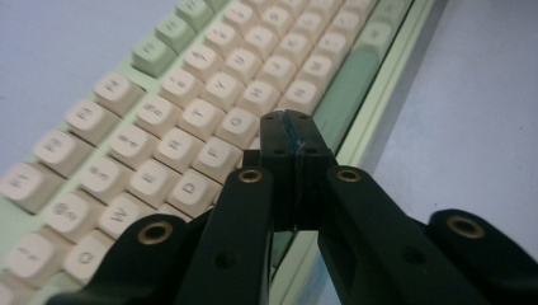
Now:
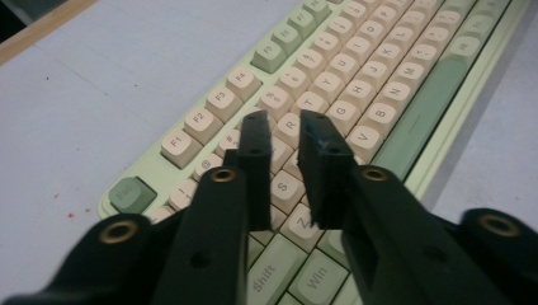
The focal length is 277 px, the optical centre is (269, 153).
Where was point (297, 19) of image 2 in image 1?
[187, 8]
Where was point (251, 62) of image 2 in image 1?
[132, 65]
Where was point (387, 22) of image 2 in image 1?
[293, 7]
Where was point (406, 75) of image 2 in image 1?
[313, 72]
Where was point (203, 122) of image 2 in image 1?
[60, 150]
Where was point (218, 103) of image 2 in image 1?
[82, 123]
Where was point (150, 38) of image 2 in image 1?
[24, 35]
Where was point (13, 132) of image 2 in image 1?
out of view
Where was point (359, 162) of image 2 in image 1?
hidden
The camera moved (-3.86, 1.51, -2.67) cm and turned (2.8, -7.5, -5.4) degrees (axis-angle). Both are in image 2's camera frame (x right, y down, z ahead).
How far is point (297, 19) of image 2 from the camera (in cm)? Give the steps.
In image 1: (187, 8)
Lens distortion: small
Without the rotation = (187, 8) rotated by (-2.8, 7.5, 5.4) degrees = (239, 23)
Disparity in x = 239 - 297 = -58 px
Pixels from centre = 239 - 269 = -30 px
Depth = (focal length × move right - pixels from centre × move ahead) / disparity = (277 × (-3.86) - (-30) × (-2.67)) / (-58) = (-1069.22 - 80.1) / (-58) = -1149.32 / (-58) = 19.8 cm
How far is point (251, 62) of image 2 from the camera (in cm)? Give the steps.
In image 1: (132, 65)
Lens distortion: small
Without the rotation = (132, 65) rotated by (-2.8, 7.5, 5.4) degrees = (184, 74)
Disparity in x = 184 - 251 = -67 px
Pixels from centre = 184 - 269 = -85 px
Depth = (focal length × move right - pixels from centre × move ahead) / disparity = (277 × (-3.86) - (-85) × (-2.67)) / (-67) = (-1069.22 - 226.95) / (-67) = -1296.17 / (-67) = 19.3 cm
